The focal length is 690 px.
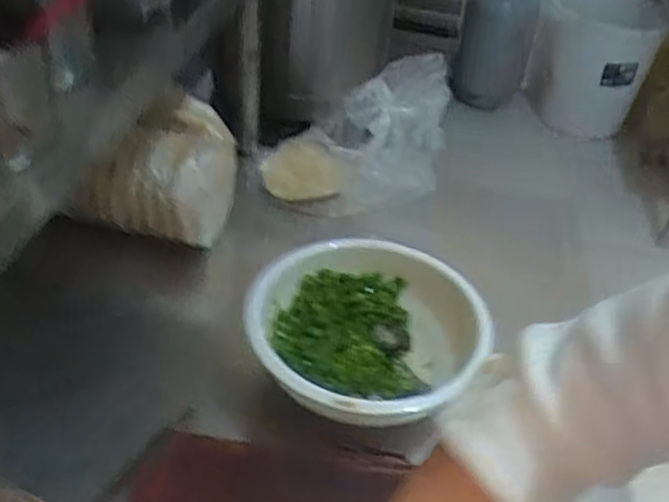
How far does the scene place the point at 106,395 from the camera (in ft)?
2.285

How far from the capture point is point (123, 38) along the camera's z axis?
75.6 centimetres

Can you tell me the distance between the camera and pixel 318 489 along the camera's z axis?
0.607 meters

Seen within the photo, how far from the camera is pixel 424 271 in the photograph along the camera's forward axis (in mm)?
747

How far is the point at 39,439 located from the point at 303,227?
448 mm

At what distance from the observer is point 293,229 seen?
0.991 metres

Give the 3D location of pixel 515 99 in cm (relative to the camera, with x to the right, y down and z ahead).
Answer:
(62.8, -52.5, 236.3)

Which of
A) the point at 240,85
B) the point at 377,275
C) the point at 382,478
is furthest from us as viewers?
the point at 240,85

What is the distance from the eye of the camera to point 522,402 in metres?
0.345

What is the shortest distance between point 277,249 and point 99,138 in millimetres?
330

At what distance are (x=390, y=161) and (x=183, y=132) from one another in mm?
268

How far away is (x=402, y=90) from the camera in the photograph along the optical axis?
33.93 inches

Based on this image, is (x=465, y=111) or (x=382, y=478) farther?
(x=465, y=111)

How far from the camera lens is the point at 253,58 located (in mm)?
936

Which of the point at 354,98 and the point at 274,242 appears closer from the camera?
the point at 354,98

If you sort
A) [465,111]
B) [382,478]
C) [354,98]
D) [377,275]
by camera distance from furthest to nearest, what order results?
1. [465,111]
2. [354,98]
3. [377,275]
4. [382,478]

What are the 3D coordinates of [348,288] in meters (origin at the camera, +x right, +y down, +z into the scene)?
(0.016, 0.042, 0.769)

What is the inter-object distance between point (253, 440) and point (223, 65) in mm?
529

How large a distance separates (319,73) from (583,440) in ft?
2.715

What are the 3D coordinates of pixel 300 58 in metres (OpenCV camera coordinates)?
(-0.051, -0.290, 1.042)

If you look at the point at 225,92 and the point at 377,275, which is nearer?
the point at 377,275

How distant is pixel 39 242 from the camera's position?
0.774 metres

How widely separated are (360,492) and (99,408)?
0.272 metres
